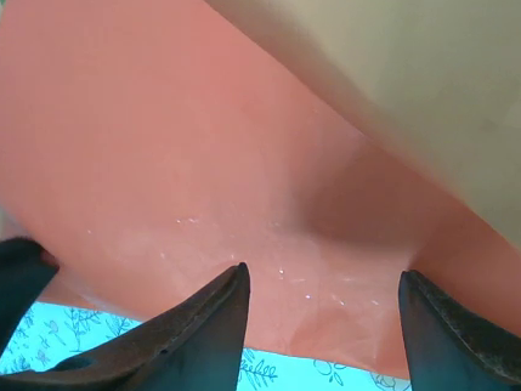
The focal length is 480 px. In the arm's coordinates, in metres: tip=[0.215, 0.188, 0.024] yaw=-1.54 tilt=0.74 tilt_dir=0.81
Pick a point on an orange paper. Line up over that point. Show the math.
Orange paper: at (139, 136)
Where the gripper would land: (347, 263)
Gap right in the picture ~ -0.083 m
Gap up in the picture ~ 0.036 m
Picture right, in the arm's axes = (cos(yaw), sin(yaw)) = (cos(-1.54), sin(-1.54)) = (0.031, -1.000)
Picture up, in the arm's axes = (-sin(yaw), cos(yaw)) = (1.000, 0.031)
Move = gap right * picture right + gap up * picture up = -0.083 * (0.031, -1.000) + 0.036 * (1.000, 0.031) = (0.033, 0.084) m
New position = tip + move = (0.215, 0.188) + (0.033, 0.084) = (0.248, 0.272) m
Distance to move = sqrt(0.033**2 + 0.084**2) = 0.090 m
Lined up to begin with (within 0.02 m)? 0.090 >= 0.02, so no
